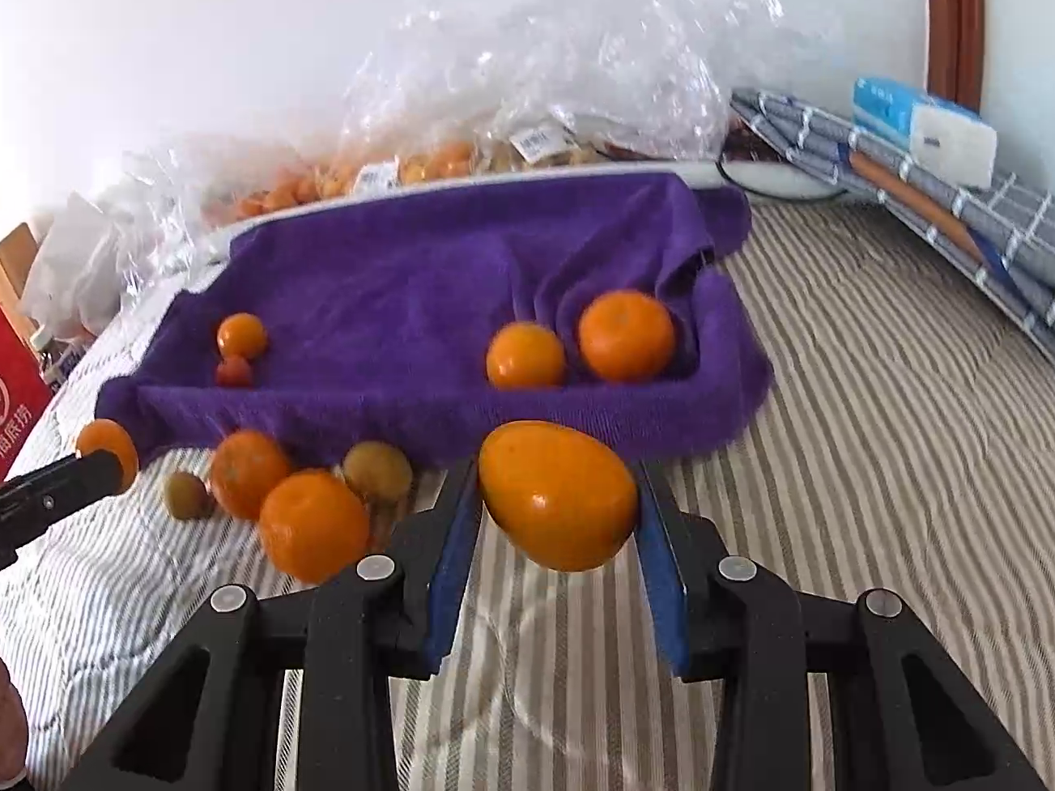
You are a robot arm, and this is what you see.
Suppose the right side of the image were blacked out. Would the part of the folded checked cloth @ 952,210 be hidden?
yes
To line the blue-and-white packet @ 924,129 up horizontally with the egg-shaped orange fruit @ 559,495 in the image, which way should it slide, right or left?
left
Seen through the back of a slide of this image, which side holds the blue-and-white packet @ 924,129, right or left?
left
